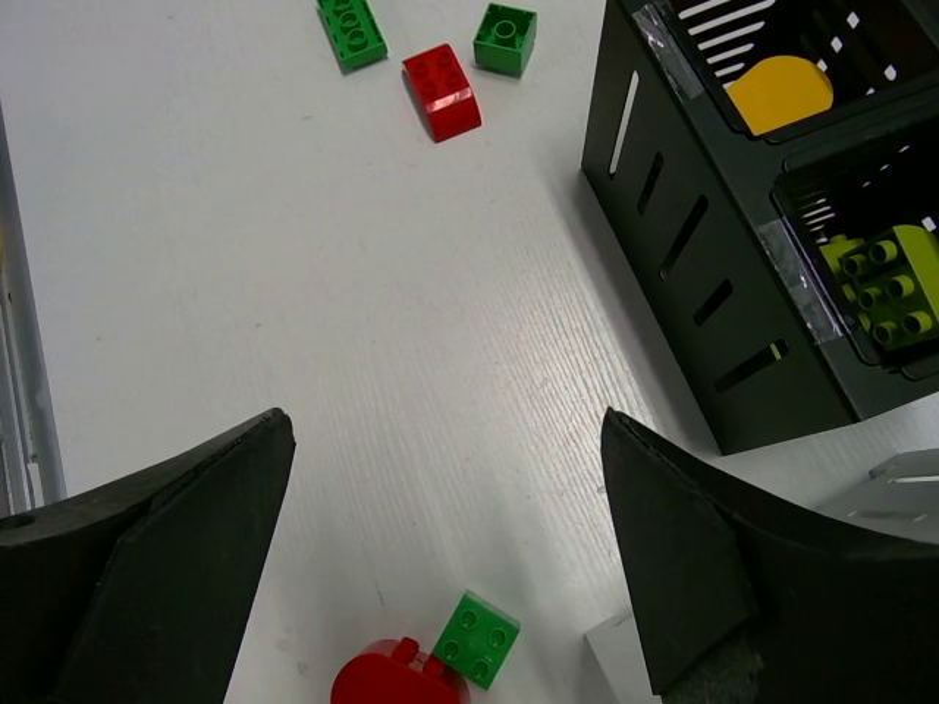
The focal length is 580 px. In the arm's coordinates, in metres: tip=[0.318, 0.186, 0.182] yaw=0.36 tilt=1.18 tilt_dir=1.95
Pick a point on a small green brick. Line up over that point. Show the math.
Small green brick: at (477, 638)
Where the gripper would land: (478, 480)
Error right in the image ≈ 0.000 m
Error up in the image ≈ -0.076 m
Image right, in the arm's axes = (cos(yaw), sin(yaw)) = (cos(0.36), sin(0.36)) = (0.936, 0.352)
Image up, in the arm's axes = (-sin(yaw), cos(yaw)) = (-0.352, 0.936)
Move = error right × image right + error up × image up = 0.000 × (0.936, 0.352) + (-0.076) × (-0.352, 0.936) = (0.027, -0.071) m
New position = tip + move = (0.318, 0.186) + (0.027, -0.071) = (0.345, 0.115) m
Distance to move = √(0.027² + (-0.071)²) = 0.076 m
Lined up before moving (within 0.02 m)? 0.076 ≥ 0.02, so no
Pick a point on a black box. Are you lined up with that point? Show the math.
Black box: at (722, 213)
Where the gripper would land: (478, 480)
Error right in the image ≈ 0.096 m
Error up in the image ≈ 0.085 m
Image right, in the arm's axes = (cos(yaw), sin(yaw)) = (cos(0.36), sin(0.36)) = (0.936, 0.352)
Image up, in the arm's axes = (-sin(yaw), cos(yaw)) = (-0.352, 0.936)
Move = error right × image right + error up × image up = 0.096 × (0.936, 0.352) + 0.085 × (-0.352, 0.936) = (0.060, 0.113) m
New position = tip + move = (0.318, 0.186) + (0.060, 0.113) = (0.378, 0.299) m
Distance to move = √(0.060² + 0.113²) = 0.128 m
Lined up (within 0.02 m)? 0.128 ≥ 0.02, so no
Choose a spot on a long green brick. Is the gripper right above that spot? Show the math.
Long green brick: at (370, 44)
Where the gripper would land: (478, 480)
Error right in the image ≈ -0.071 m
Error up in the image ≈ 0.283 m
Image right, in the arm's axes = (cos(yaw), sin(yaw)) = (cos(0.36), sin(0.36)) = (0.936, 0.352)
Image up, in the arm's axes = (-sin(yaw), cos(yaw)) = (-0.352, 0.936)
Move = error right × image right + error up × image up = -0.071 × (0.936, 0.352) + 0.283 × (-0.352, 0.936) = (-0.166, 0.240) m
New position = tip + move = (0.318, 0.186) + (-0.166, 0.240) = (0.152, 0.426) m
Distance to move = √((-0.166)² + 0.240²) = 0.292 m
Lined up (within 0.02 m)? 0.292 ≥ 0.02, so no
